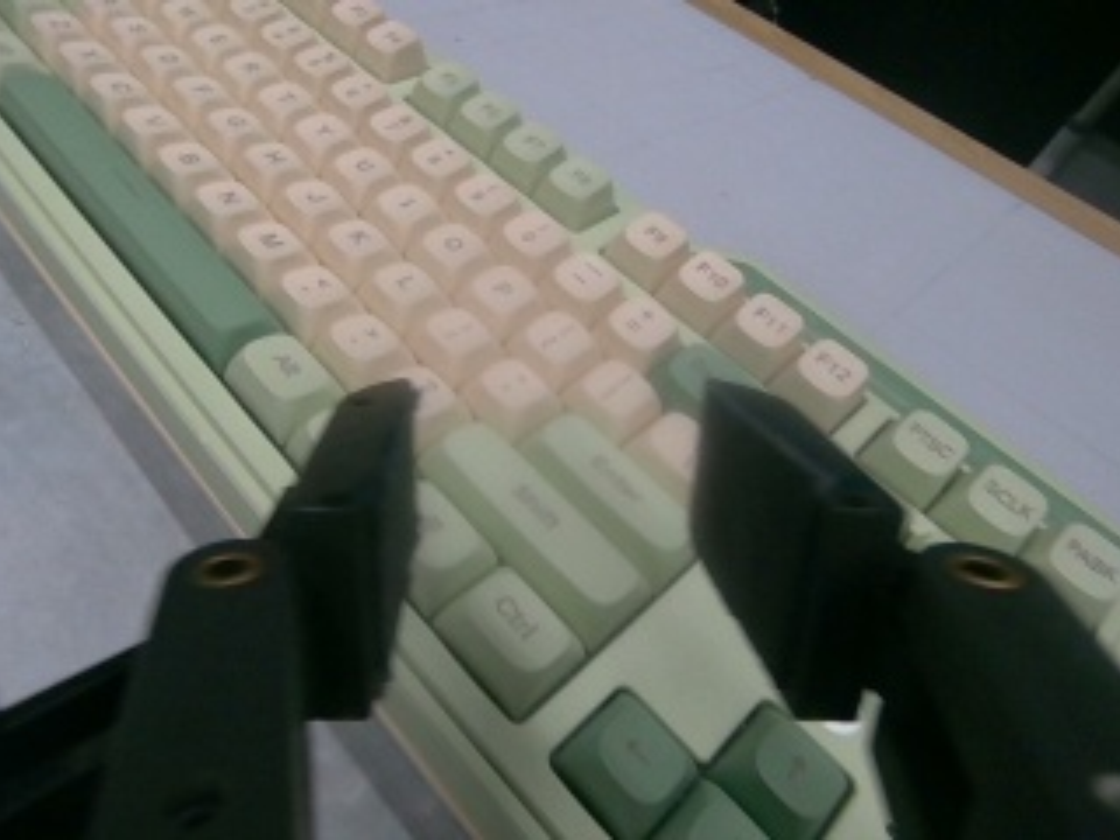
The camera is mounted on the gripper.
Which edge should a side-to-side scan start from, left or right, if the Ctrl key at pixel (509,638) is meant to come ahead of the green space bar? right
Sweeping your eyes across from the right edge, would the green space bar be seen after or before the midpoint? after
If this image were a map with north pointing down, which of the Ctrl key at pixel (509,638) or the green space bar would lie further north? the Ctrl key
